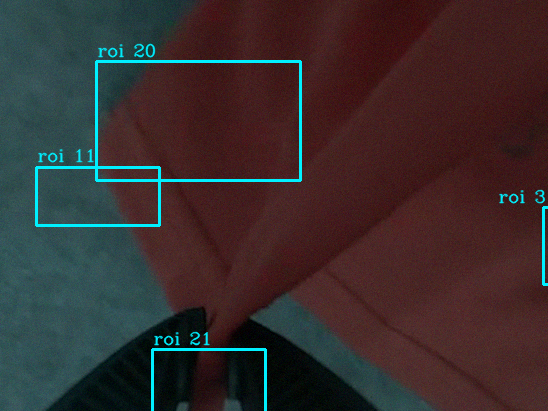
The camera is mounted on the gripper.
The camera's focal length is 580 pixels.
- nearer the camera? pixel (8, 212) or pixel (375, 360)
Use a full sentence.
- From the camera's viewpoint, the closer of pixel (8, 212) and pixel (375, 360) is pixel (375, 360).
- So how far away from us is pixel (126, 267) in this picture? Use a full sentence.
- Measured from the camera, pixel (126, 267) is 21.5 centimeters away.
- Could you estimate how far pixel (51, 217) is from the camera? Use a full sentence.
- By my estimate, pixel (51, 217) is 21.8 centimeters from the camera.
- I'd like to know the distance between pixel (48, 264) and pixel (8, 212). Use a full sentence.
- The Euclidean distance from pixel (48, 264) to pixel (8, 212) measures 2.6 centimeters.
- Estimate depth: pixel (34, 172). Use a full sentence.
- Measured from the camera, pixel (34, 172) is 21.5 centimeters away.
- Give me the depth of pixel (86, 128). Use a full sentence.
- The depth of pixel (86, 128) is 20.5 centimeters.
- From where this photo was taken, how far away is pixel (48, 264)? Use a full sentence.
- The range from the camera to pixel (48, 264) is 22.4 centimeters.
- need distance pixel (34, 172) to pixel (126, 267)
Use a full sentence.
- Pixel (34, 172) and pixel (126, 267) sit about 5.0 centimeters from each other.
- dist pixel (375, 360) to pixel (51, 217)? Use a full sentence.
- The real-world distance between pixel (375, 360) and pixel (51, 217) is approximately 13.0 centimeters.
